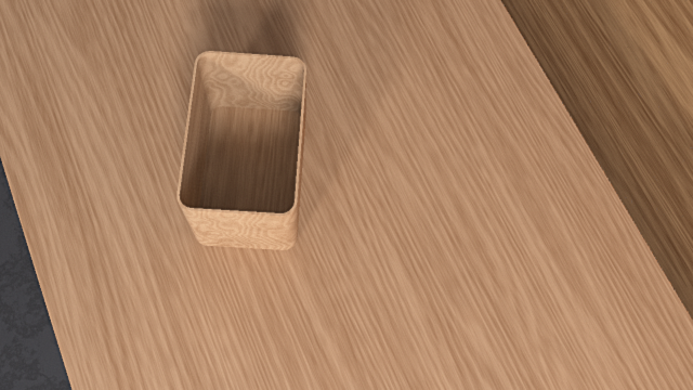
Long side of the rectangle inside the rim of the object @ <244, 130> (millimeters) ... 139
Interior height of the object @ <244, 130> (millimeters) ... 98
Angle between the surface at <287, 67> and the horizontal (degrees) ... 90
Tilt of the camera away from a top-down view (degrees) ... 20
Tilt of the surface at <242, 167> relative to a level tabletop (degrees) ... 0
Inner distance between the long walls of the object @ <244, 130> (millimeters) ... 90
